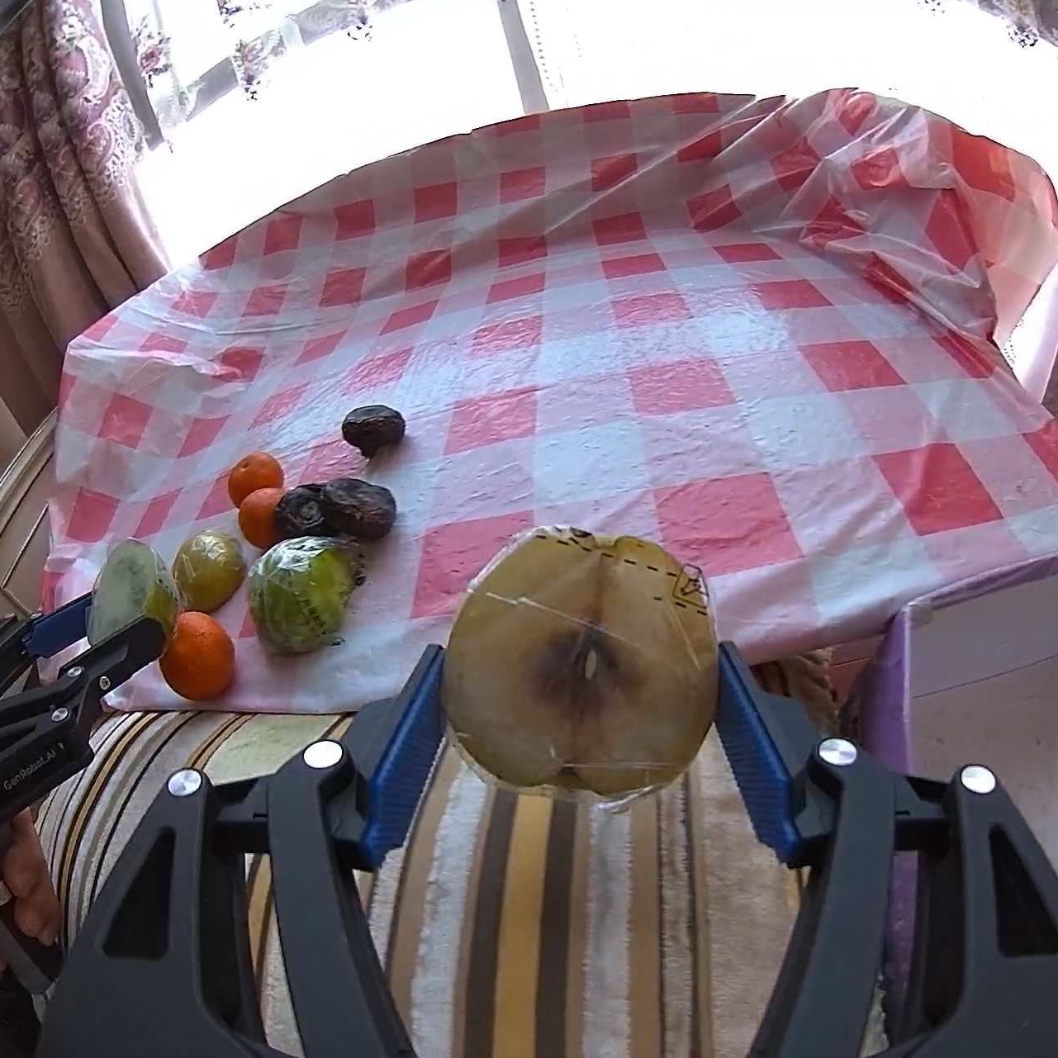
After turning this image 90 degrees to the left, is the orange at 196,664 in the top or bottom half? Return JSON.
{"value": "bottom"}
Knock the cut pear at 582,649 into the orange at 196,664: which way does the orange at 196,664 go on camera, left or right? Return JSON.
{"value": "left"}
Suppose a laser rangefinder on the camera measures both. Which reflection returns later, the orange at 196,664 or the cut pear? Return JSON.
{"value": "the orange"}
